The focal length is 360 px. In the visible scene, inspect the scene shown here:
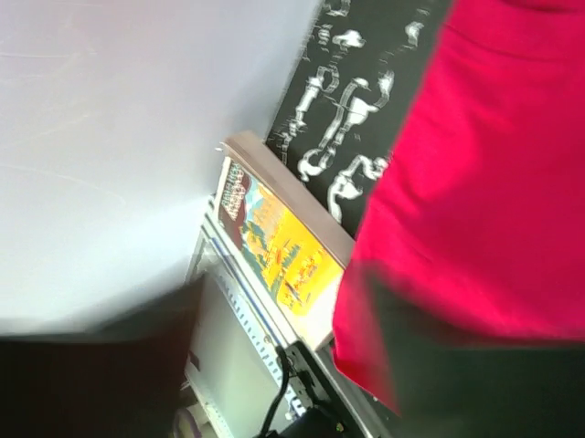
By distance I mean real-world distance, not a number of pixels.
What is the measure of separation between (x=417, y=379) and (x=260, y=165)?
27.5 centimetres

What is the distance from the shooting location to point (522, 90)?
173mm

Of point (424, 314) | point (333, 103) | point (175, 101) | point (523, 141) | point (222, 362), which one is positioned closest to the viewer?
point (424, 314)

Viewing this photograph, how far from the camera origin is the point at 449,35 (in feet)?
0.637

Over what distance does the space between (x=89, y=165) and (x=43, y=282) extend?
19.8 centimetres

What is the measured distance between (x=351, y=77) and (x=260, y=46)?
0.099 m

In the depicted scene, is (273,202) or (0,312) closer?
(273,202)

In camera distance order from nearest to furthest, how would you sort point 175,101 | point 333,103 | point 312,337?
1. point 333,103
2. point 175,101
3. point 312,337

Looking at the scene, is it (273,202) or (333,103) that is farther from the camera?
(273,202)

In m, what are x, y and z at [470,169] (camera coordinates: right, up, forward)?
(0.100, 0.030, 0.201)

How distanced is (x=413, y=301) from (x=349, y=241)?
0.197 m

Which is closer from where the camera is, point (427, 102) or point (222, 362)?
point (427, 102)

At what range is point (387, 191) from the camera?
0.246m

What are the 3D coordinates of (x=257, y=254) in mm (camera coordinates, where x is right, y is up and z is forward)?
(-38, -33, 371)

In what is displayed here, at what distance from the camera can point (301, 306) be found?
13.15 inches

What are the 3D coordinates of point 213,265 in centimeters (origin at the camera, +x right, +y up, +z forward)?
(-11.9, -6.5, 52.9)

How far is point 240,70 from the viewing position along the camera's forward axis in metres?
0.320

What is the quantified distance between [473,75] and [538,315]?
0.136 metres

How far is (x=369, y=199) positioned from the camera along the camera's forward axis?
256 millimetres

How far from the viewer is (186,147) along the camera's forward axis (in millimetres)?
365

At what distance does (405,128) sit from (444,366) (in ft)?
0.612

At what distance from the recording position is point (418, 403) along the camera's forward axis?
0.080 metres

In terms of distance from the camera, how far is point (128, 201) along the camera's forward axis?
0.386 metres
